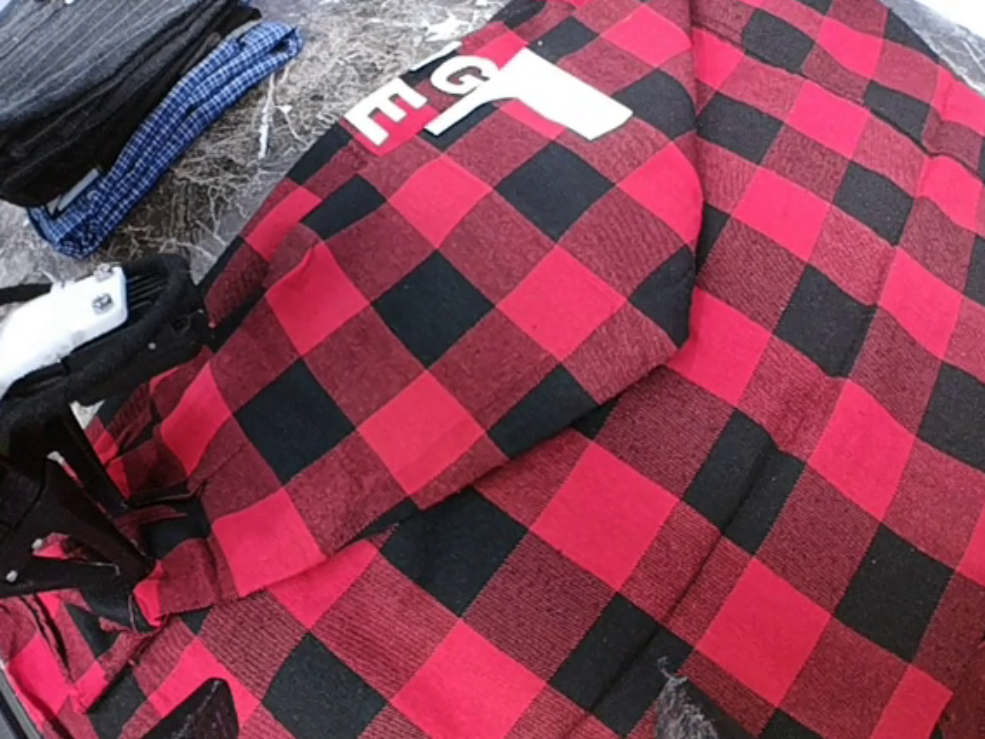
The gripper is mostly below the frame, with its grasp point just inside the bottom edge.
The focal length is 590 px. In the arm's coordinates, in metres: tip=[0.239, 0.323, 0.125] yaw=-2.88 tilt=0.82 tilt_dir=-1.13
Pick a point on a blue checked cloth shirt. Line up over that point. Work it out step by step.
Blue checked cloth shirt: at (257, 54)
Where the gripper would land: (507, 669)
Error right in the picture ≈ -0.144 m
Error up in the picture ≈ 0.351 m
Picture right, in the arm's axes = (cos(yaw), sin(yaw)) = (cos(-2.88), sin(-2.88)) = (-0.966, -0.259)
Picture up, in the arm's axes = (-sin(yaw), cos(yaw)) = (0.259, -0.966)
Move = error right × picture right + error up × picture up = -0.144 × (-0.966, -0.259) + 0.351 × (0.259, -0.966) = (0.230, -0.302) m
New position = tip + move = (0.239, 0.323) + (0.230, -0.302) = (0.469, 0.021) m
Distance to move = √(0.230² + (-0.302)²) = 0.380 m
Lined up already (within 0.02 m)? 0.380 ≥ 0.02, so no
